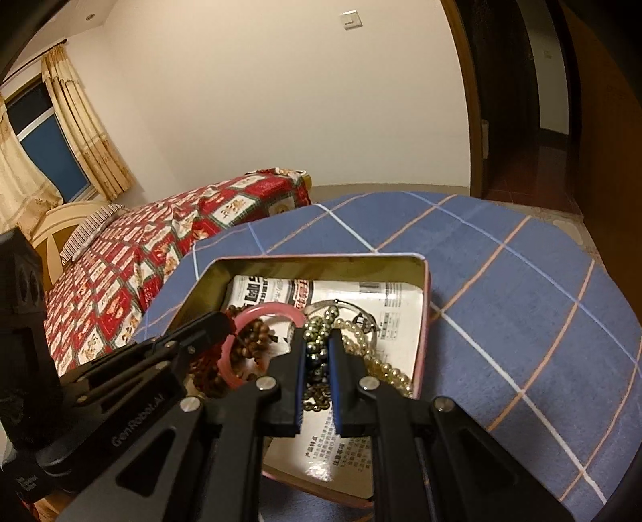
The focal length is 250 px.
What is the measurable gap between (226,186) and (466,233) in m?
0.55

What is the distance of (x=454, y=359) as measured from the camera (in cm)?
13.7

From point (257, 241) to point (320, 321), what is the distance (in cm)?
20.4

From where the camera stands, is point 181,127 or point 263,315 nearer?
point 263,315

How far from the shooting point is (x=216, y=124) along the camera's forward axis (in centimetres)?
136.9

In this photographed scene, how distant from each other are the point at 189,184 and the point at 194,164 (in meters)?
0.29

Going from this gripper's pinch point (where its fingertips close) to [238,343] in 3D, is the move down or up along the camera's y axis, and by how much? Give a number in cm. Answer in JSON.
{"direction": "down", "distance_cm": 2.0}

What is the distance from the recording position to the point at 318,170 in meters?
1.40

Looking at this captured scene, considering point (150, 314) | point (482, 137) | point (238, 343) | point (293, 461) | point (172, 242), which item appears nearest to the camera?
point (293, 461)

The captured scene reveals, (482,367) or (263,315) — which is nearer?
(482,367)

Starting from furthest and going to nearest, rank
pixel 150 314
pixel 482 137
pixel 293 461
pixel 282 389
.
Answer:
pixel 482 137, pixel 150 314, pixel 293 461, pixel 282 389

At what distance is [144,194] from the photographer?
1.81 m

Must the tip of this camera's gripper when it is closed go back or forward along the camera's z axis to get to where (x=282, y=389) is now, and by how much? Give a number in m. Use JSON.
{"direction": "back", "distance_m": 0.051}

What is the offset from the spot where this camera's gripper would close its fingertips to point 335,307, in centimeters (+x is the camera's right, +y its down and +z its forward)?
(1.6, -1.0, 6.4)

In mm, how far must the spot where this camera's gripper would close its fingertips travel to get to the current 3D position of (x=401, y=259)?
80

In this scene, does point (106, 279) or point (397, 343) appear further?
point (106, 279)

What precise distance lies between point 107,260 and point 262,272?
781mm

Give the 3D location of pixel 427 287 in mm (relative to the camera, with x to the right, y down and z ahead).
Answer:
(66, 8, 132)

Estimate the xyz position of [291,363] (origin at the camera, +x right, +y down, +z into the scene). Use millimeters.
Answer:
(-9, 35, 92)

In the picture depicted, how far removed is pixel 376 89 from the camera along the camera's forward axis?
89.6cm

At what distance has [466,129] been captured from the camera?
852 mm

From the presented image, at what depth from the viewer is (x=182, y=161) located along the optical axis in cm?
174.9

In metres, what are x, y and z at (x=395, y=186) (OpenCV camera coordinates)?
(0.462, -0.495, 1.281)

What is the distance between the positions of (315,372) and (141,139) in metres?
2.49

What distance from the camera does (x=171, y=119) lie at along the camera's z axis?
142.7 centimetres

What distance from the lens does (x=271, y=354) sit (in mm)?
188

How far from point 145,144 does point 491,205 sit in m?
2.50
